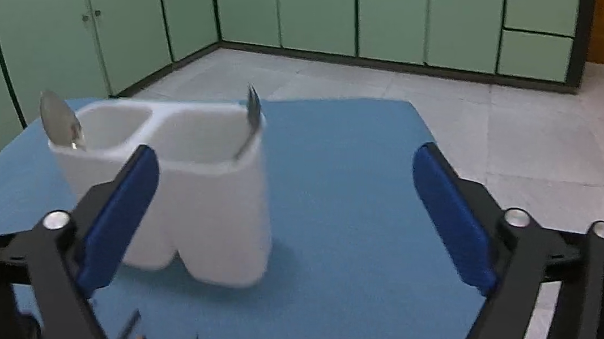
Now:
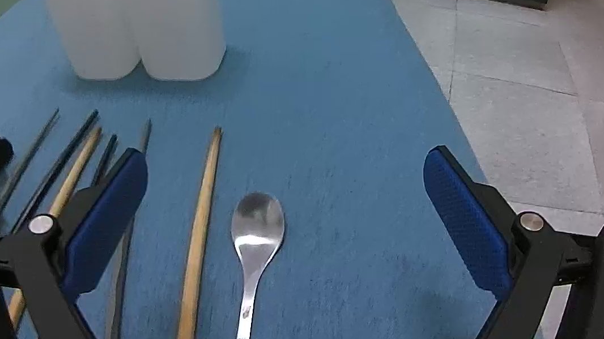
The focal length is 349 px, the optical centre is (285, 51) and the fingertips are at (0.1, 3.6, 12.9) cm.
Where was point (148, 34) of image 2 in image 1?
[189, 238]
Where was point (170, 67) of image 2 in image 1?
[213, 269]
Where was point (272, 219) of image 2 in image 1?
out of view
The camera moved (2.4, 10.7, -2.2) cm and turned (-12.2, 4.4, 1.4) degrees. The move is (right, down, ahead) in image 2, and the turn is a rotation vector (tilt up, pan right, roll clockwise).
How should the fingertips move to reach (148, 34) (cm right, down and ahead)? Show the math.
Match in image 1: (189, 238)
Lens distortion: too large to triangulate
Estimated depth ≈ 24.4 cm
Right of the camera ≈ -10.1 cm
Down from the camera ≈ -1.3 cm
From the fingertips = (right, down, depth) − fingertips = (-10.1, -1.3, 24.4) − (0.1, 3.6, 12.9) = (-10.2, -4.9, 11.5) cm
Between the fingers? no
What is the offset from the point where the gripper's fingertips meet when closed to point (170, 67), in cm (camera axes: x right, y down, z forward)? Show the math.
Match in image 1: (213, 269)
Lens distortion: too large to triangulate
Estimated depth ≈ 25.9 cm
Right of the camera ≈ -8.9 cm
Down from the camera ≈ 1.3 cm
From the fingertips = (right, down, depth) − fingertips = (-8.9, 1.3, 25.9) − (0.1, 3.6, 12.9) = (-9.0, -2.3, 13.0) cm
Between the fingers? no
